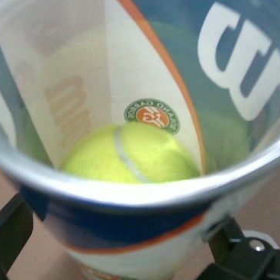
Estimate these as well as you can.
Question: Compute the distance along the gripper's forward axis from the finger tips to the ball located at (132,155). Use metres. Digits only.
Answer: 0.024

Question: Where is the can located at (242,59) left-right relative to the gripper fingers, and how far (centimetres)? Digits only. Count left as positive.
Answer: -6.1

